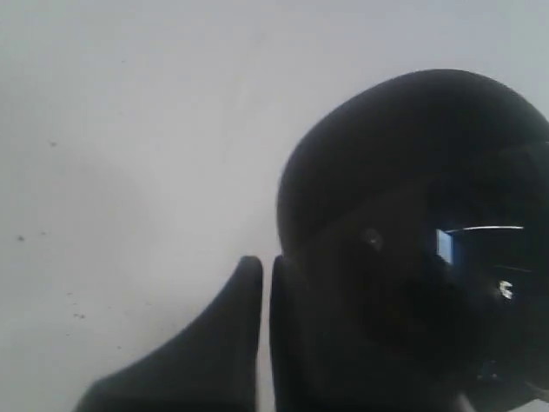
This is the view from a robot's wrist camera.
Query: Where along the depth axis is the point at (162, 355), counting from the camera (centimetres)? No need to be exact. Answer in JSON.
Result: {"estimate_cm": 7}
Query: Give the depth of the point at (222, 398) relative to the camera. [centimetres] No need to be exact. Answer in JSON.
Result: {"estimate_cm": 5}
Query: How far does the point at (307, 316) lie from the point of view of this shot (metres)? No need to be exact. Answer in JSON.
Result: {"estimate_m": 0.08}
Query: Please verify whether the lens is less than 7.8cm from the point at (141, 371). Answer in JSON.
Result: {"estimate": true}
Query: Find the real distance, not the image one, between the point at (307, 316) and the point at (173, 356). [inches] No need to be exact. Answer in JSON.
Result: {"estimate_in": 1}
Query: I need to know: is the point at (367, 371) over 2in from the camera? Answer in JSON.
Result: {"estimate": true}
